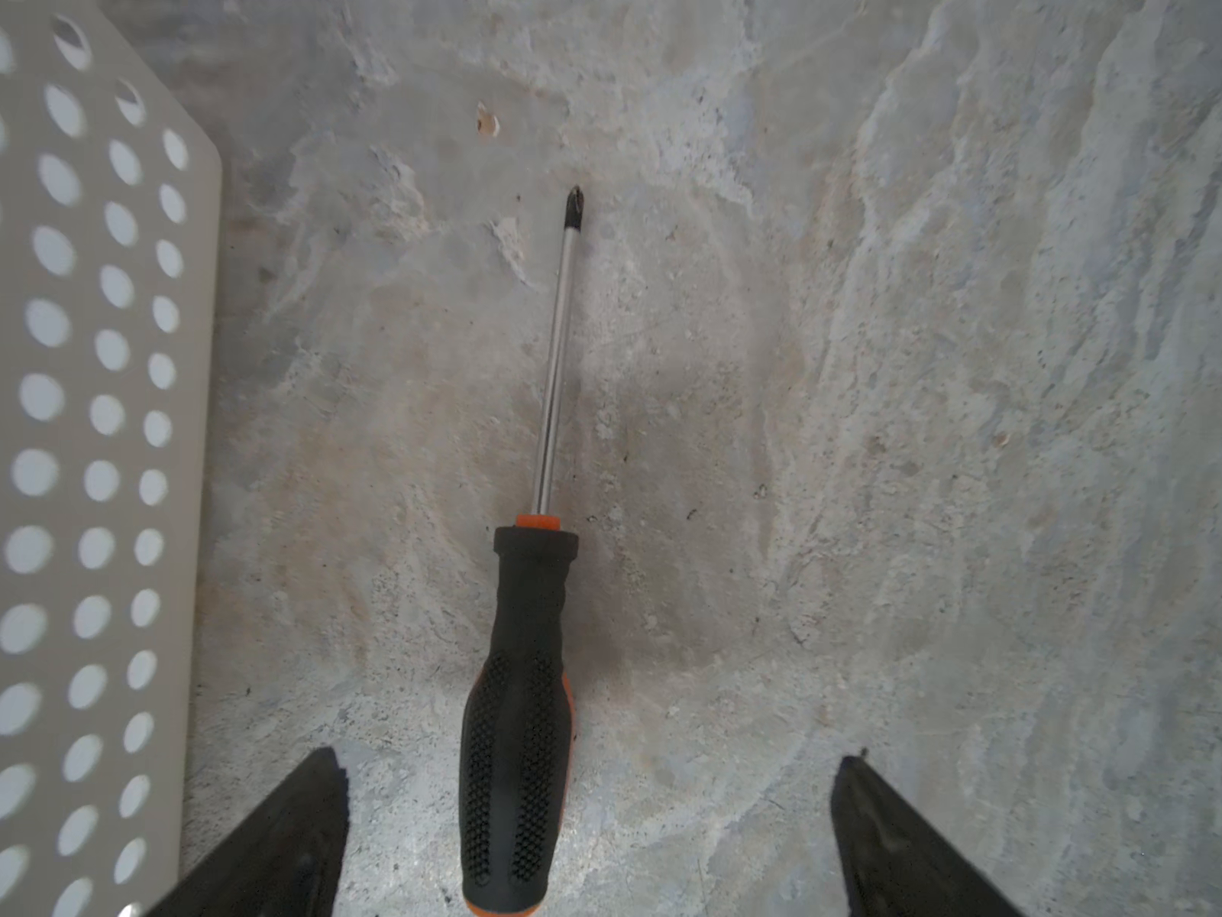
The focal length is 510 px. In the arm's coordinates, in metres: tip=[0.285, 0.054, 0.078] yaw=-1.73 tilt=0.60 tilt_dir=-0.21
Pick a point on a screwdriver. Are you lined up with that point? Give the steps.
Screwdriver: pixel (521, 754)
Going straight down, the gripper lands at: (614, 677)
Gap right in the image ≈ -0.024 m
Gap up in the image ≈ -0.012 m
Image right, in the arm's axes = (cos(yaw), sin(yaw)) = (cos(-1.73), sin(-1.73)) = (-0.159, -0.987)
Image up, in the arm's axes = (-sin(yaw), cos(yaw)) = (0.987, -0.159)
Move = gap right · image right + gap up · image up = -0.024 · (-0.159, -0.987) + (-0.012) · (0.987, -0.159) = (-0.008, 0.026) m
Goal = tip + move = (0.285, 0.054) + (-0.008, 0.026) = (0.277, 0.080) m
Distance to move = √((-0.008)² + 0.026²) = 0.027 m
Lined up (within 0.02 m)? 0.027 ≥ 0.02, so no
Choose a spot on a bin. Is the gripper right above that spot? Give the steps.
Bin: pixel (19, 475)
Going straight down, the gripper lands at: (614, 677)
Gap right in the image ≈ -0.121 m
Gap up in the image ≈ 0.049 m
Image right, in the arm's axes = (cos(yaw), sin(yaw)) = (cos(-1.73), sin(-1.73)) = (-0.159, -0.987)
Image up, in the arm's axes = (-sin(yaw), cos(yaw)) = (0.987, -0.159)
Move = gap right · image right + gap up · image up = -0.121 · (-0.159, -0.987) + 0.049 · (0.987, -0.159) = (0.068, 0.112) m
Goal = tip + move = (0.285, 0.054) + (0.068, 0.112) = (0.353, 0.166) m
Distance to move = √(0.068² + 0.112²) = 0.131 m
Lined up (within 0.02 m)? 0.131 ≥ 0.02, so no
